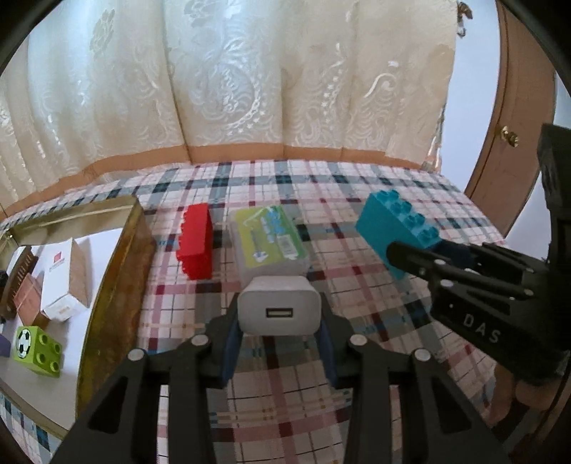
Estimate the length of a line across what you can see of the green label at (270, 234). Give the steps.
Physical span ~ 4.4 cm
Endpoints: (241, 240), (296, 229)
Apparent span = sqrt((296 - 241)**2 + (240 - 229)**2) = 56 px
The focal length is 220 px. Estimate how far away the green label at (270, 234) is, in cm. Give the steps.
Depth = focal length * physical span / apparent span = 220 * 4.4 / 56 = 17.3 cm
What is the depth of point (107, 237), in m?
0.175
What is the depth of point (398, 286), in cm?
17.2
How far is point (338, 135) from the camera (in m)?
0.309
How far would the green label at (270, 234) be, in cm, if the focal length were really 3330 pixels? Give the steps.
Depth = focal length * physical span / apparent span = 3330 * 4.4 / 56 = 261.6 cm
